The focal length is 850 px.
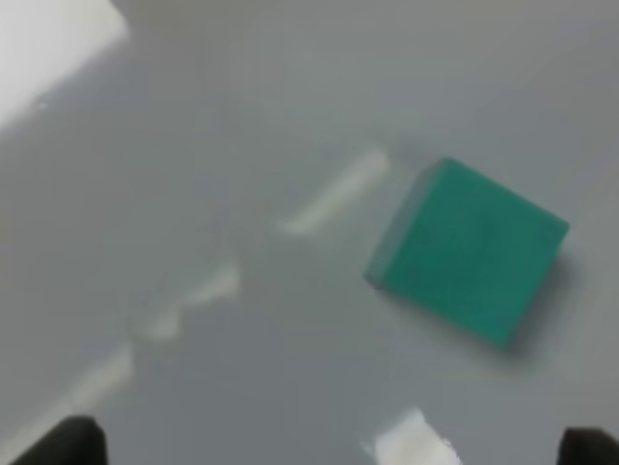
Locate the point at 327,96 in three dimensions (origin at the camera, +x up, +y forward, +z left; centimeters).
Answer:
(4.2, 26.8, -0.5)

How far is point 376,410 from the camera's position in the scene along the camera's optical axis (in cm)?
26.2

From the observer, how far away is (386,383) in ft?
0.864

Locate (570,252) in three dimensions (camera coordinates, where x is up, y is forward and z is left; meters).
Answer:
(-0.006, 0.270, -0.081)

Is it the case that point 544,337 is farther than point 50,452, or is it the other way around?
point 544,337

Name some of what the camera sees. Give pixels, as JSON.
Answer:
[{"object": "green cube", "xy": [468, 269]}]

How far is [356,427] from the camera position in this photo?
0.854ft

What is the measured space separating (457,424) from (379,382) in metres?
0.027

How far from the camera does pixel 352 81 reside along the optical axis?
0.883 ft

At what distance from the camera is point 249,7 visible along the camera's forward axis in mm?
268

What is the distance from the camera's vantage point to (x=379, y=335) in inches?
10.43

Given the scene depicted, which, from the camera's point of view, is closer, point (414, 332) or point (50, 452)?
point (50, 452)

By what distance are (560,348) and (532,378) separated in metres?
0.013

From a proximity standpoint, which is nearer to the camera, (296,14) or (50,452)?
(50,452)

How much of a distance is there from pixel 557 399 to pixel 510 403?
0.048 ft

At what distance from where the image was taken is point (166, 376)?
258 mm

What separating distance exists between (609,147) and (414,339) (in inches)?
3.37

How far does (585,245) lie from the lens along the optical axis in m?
0.271
